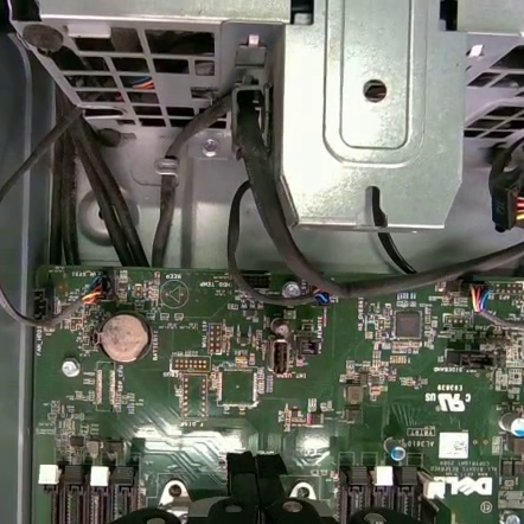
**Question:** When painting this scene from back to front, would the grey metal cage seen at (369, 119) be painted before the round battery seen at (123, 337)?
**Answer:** no

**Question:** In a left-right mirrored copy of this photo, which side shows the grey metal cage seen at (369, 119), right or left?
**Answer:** left

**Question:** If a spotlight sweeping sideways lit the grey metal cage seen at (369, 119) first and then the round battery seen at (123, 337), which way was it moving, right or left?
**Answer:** left

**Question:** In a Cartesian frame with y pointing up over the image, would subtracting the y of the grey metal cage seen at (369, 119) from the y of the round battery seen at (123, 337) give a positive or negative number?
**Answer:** negative

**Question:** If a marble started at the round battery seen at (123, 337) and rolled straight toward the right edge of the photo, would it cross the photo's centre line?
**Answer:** yes

